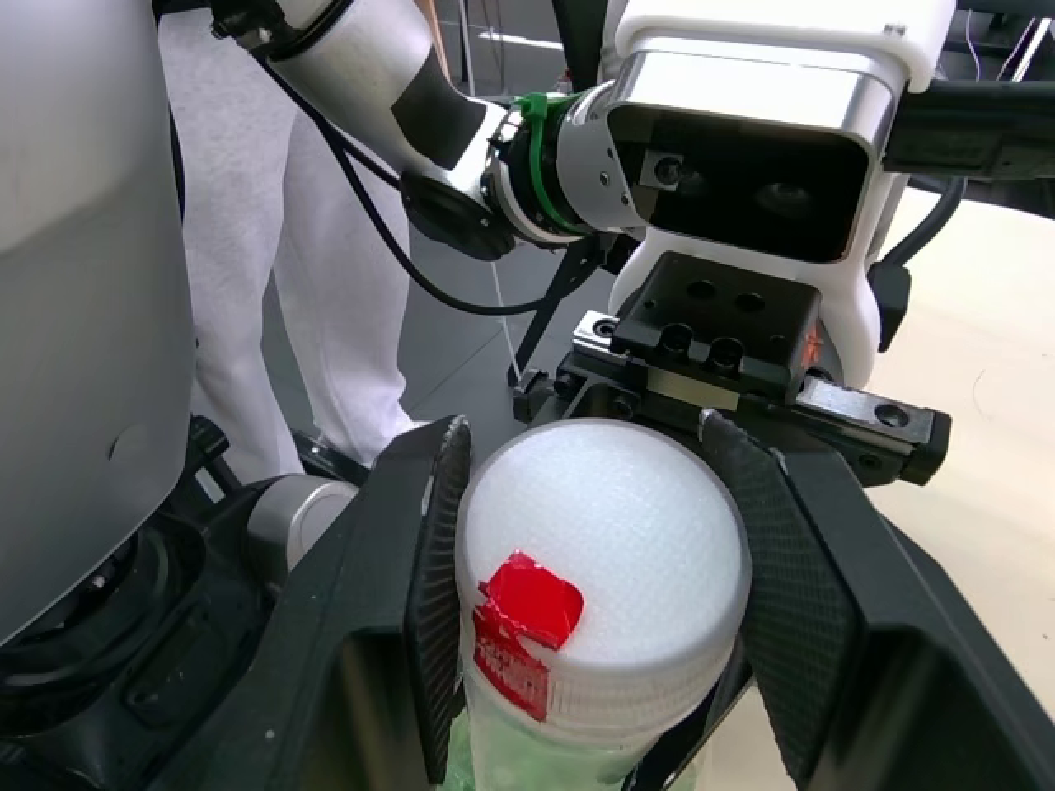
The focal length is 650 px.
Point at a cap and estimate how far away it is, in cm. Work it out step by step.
Position in the image: (602, 552)
Endpoints: (603, 421), (603, 742)
Apparent size = 742 - 421 = 321 px
Real size ≈ 4.2 cm
Depth = focal length × real size / apparent size = 650 × 4.2 / 321 = 8.5 cm
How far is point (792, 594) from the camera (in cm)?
7.1
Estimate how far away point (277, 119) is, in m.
0.618
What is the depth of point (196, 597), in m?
0.356
